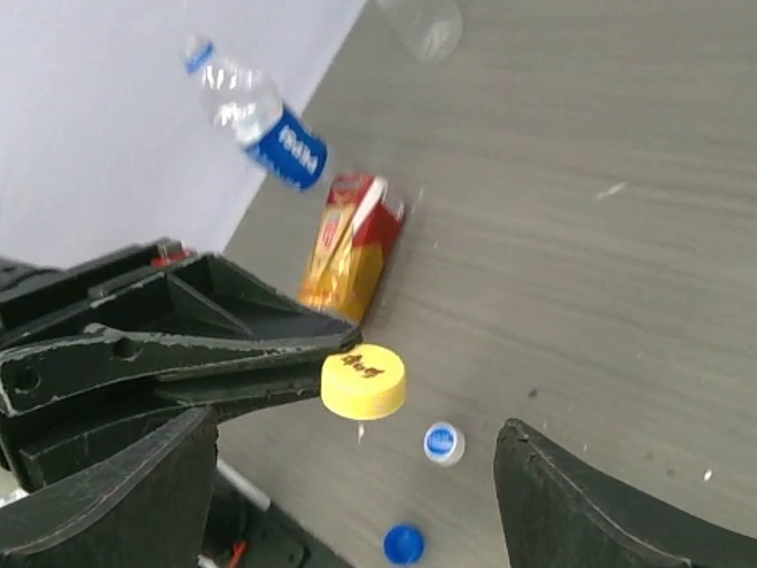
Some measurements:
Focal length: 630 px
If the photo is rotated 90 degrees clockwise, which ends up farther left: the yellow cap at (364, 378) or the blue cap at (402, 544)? the blue cap
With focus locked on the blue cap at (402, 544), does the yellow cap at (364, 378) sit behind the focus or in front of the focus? in front of the focus
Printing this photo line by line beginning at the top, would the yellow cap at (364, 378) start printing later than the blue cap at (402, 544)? no
